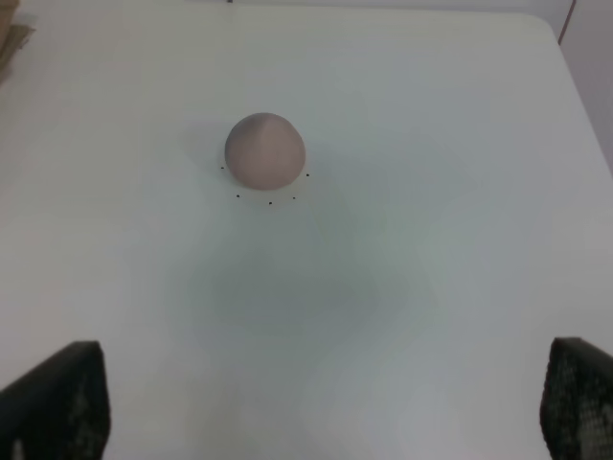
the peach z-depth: 469 millimeters
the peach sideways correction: Left 27 millimeters
